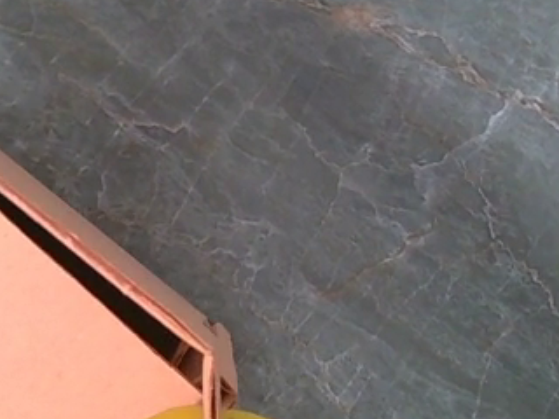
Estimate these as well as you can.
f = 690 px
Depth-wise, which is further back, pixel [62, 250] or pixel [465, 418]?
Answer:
pixel [465, 418]
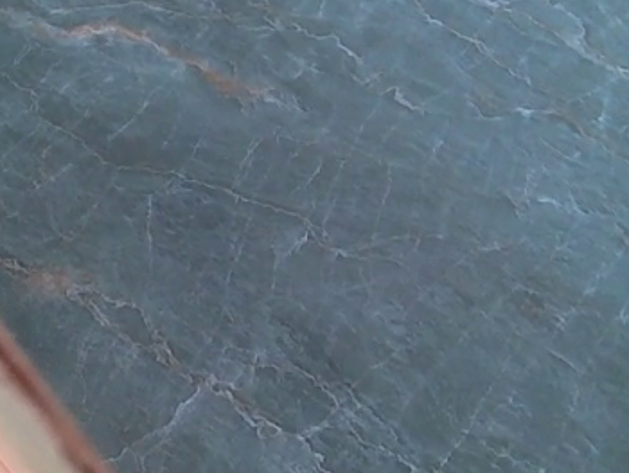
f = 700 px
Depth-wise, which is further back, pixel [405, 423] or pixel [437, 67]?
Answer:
pixel [437, 67]
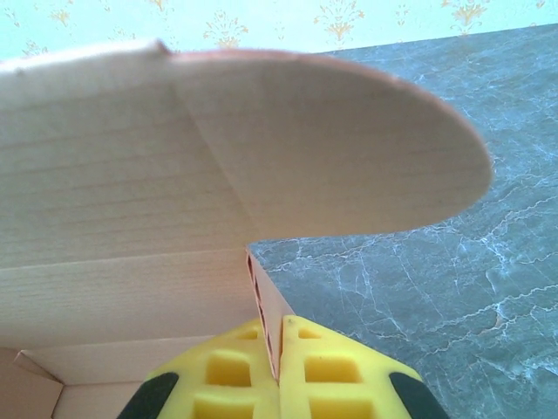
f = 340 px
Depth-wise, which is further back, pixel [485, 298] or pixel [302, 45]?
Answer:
pixel [302, 45]
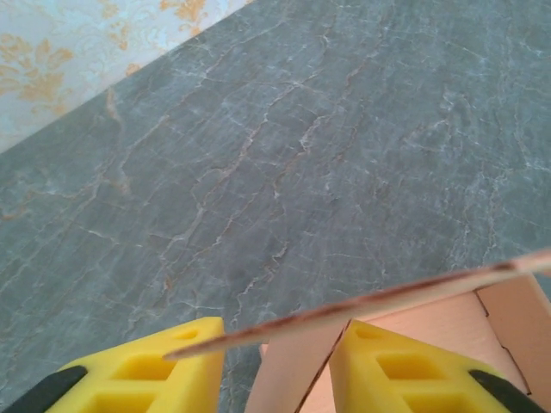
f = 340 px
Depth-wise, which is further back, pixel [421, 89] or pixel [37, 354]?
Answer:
pixel [421, 89]
